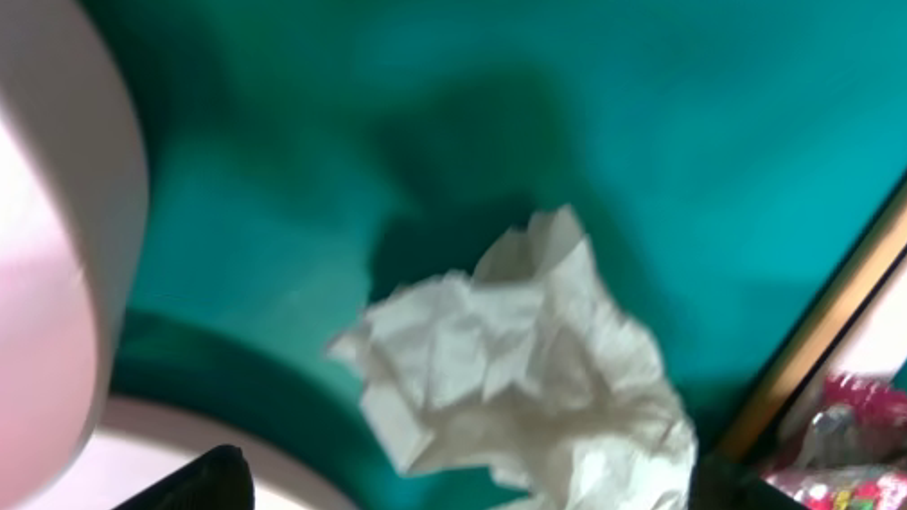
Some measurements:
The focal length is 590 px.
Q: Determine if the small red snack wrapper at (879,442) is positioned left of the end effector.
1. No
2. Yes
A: 1
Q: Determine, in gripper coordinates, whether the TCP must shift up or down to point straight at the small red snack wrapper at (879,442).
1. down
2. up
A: 1
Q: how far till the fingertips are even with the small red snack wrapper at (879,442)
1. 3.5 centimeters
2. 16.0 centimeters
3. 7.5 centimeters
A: 1
